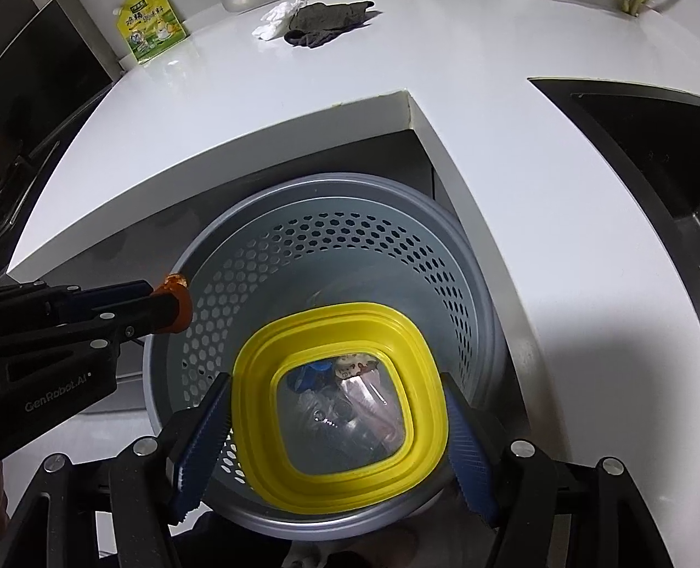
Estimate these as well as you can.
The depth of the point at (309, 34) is 28.2 centimetres.
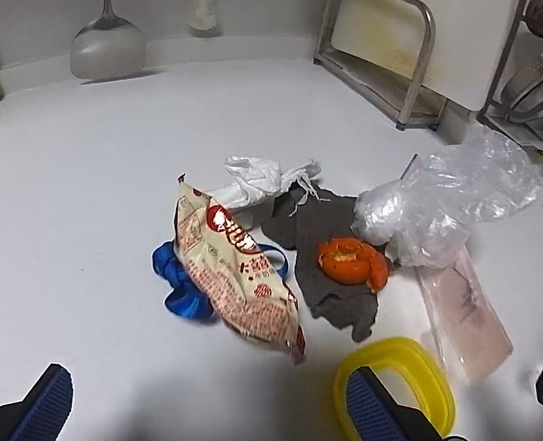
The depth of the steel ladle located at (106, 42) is 36.6 centimetres.
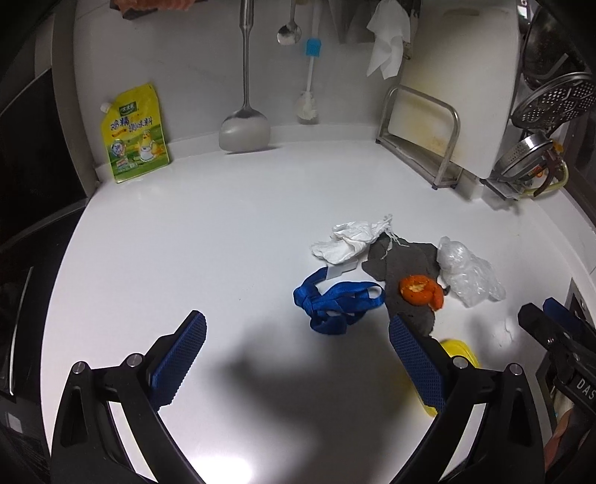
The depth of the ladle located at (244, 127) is 34.7 centimetres.
